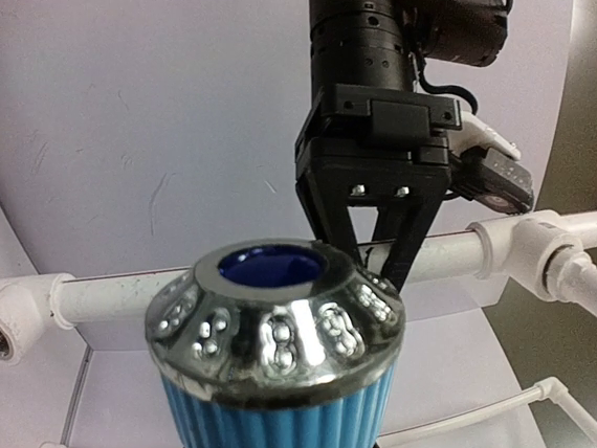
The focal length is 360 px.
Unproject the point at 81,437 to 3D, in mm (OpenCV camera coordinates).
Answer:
(-430, 430, 544)

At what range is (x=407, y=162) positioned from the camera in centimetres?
15.2

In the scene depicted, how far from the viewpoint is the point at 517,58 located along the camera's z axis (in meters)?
0.432

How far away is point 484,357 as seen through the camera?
0.672m

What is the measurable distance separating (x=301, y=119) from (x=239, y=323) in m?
0.449

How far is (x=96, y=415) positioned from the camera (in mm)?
590

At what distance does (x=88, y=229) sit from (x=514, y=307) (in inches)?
41.11

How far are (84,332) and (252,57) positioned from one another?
674 mm

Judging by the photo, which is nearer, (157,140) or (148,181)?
(157,140)

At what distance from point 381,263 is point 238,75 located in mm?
352

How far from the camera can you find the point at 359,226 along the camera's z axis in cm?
57.3

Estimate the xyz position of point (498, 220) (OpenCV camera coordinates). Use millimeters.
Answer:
(111, -2, 180)

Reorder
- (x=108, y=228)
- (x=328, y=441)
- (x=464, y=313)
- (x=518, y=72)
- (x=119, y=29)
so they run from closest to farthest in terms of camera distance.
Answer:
(x=328, y=441)
(x=119, y=29)
(x=518, y=72)
(x=108, y=228)
(x=464, y=313)

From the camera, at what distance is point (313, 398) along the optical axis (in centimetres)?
4.7

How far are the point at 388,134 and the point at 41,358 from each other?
2.224 ft

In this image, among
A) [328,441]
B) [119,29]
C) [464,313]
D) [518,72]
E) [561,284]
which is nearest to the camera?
[328,441]

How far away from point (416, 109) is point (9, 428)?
656 millimetres

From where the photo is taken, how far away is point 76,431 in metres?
0.552

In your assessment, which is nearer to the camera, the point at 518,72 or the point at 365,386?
the point at 365,386

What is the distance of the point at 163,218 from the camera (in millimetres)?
538

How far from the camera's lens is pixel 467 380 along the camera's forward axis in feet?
2.078

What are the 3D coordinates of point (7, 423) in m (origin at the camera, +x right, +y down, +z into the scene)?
(-0.444, 0.310, 0.369)
